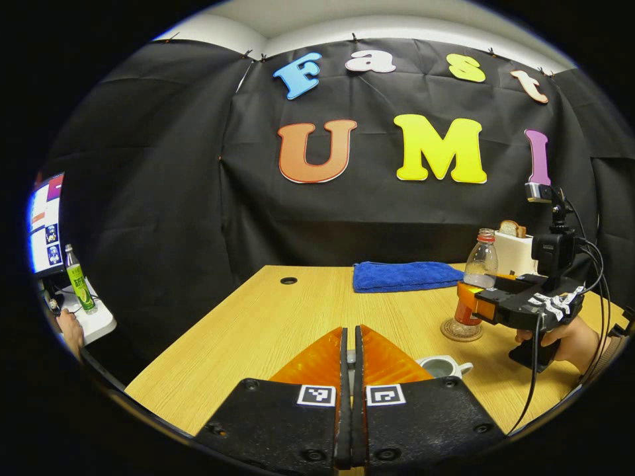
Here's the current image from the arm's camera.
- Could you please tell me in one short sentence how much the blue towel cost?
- I'm sorry, but I can't tell the towel's price from the photo.
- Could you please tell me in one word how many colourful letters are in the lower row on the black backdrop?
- Three
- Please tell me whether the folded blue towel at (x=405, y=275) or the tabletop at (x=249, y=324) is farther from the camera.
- the folded blue towel
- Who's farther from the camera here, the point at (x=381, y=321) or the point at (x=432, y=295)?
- the point at (x=432, y=295)
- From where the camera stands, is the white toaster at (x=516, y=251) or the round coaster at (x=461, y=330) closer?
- the round coaster
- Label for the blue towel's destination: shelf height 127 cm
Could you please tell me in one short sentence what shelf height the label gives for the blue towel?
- The label gives a shelf height of 127 cm.
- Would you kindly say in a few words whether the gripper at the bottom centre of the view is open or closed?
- It is closed.
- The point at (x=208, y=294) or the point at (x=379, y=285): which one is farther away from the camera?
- the point at (x=208, y=294)
